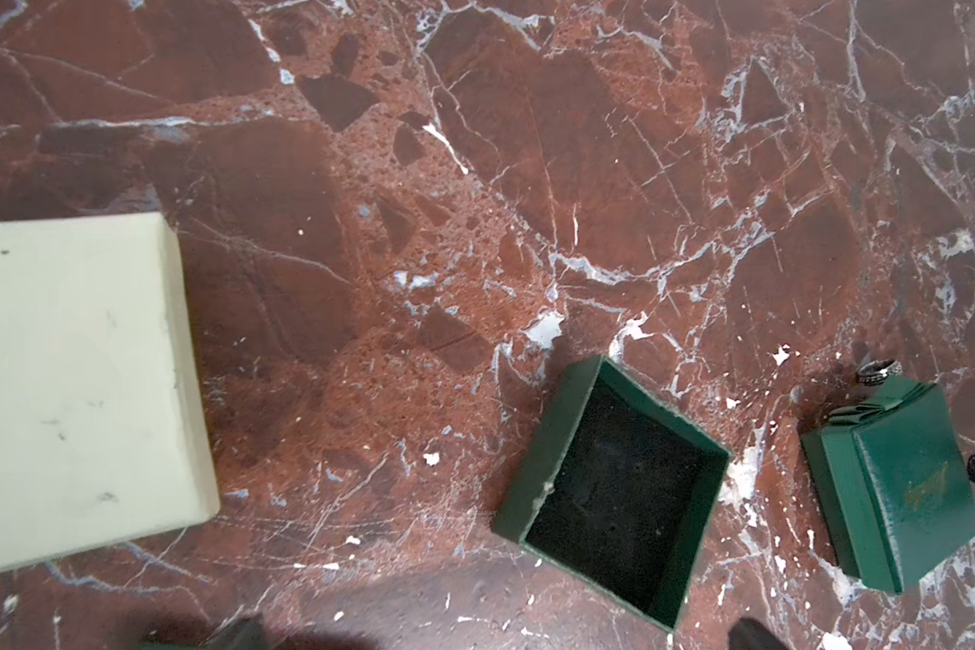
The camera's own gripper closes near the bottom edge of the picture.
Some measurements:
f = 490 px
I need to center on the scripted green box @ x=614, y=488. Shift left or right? Right.
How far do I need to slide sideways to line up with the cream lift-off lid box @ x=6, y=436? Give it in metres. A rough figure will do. 0.13 metres left.
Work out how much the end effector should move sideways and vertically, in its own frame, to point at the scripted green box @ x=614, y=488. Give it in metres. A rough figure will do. 0.05 metres right, 0.06 metres down.
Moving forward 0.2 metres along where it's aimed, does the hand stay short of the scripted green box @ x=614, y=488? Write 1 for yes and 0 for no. 0
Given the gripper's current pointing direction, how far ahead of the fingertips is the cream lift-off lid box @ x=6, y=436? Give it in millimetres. 44 millimetres.
